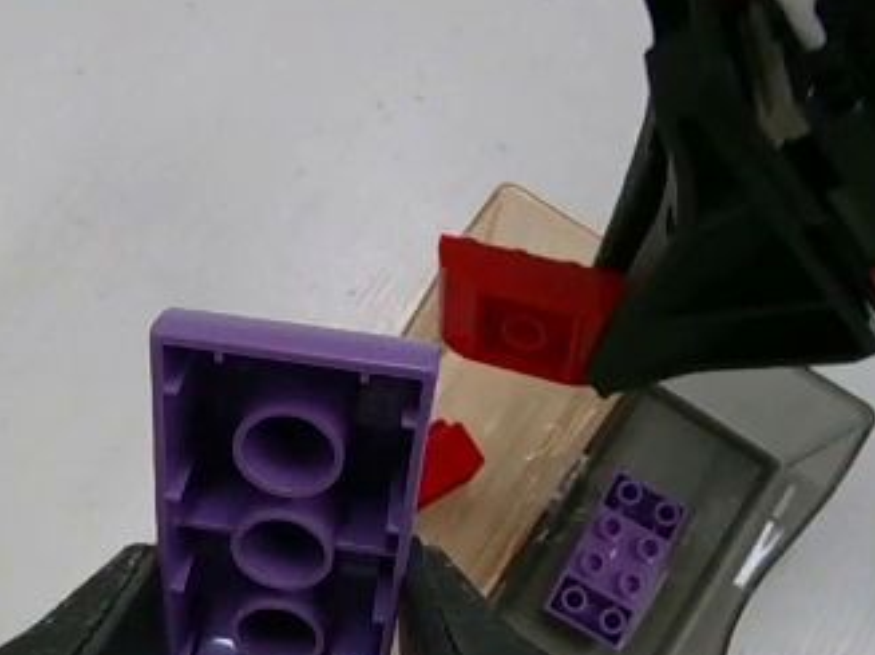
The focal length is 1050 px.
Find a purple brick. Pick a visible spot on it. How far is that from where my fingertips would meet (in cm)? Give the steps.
Where the fingertips would meet: pixel (279, 567), depth ~ 14.9 cm
Purple brick: pixel (287, 426), depth ~ 12.8 cm
Ahead = object depth - fingertip depth = 12.8 - 14.9 = -2.1 cm
Right of the fingertips ~ 0.2 cm
Down from the fingertips ~ -2.0 cm
Total distance = sqrt(ahead**2 + right**2 + down**2) = sqrt((-2.1)**2 + 0.2**2 + (-2.0)**2) = 2.9 cm
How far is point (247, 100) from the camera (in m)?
0.473
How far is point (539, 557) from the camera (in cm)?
41.5
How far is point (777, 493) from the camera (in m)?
0.425
